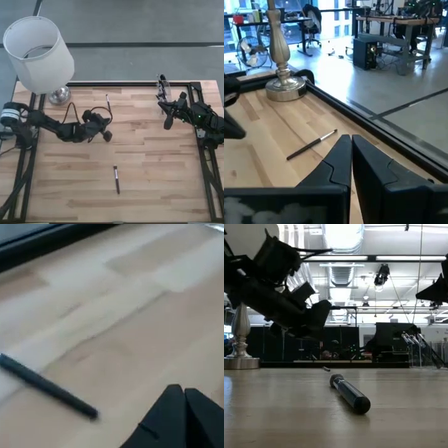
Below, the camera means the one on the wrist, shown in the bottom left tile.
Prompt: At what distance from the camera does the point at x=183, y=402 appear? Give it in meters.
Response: 0.089

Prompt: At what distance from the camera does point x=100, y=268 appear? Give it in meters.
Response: 0.317

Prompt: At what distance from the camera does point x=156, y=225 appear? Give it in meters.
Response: 0.382

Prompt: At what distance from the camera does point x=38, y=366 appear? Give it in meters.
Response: 0.228

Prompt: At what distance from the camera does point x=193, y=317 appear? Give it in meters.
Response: 0.257

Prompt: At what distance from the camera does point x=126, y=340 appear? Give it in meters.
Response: 0.241

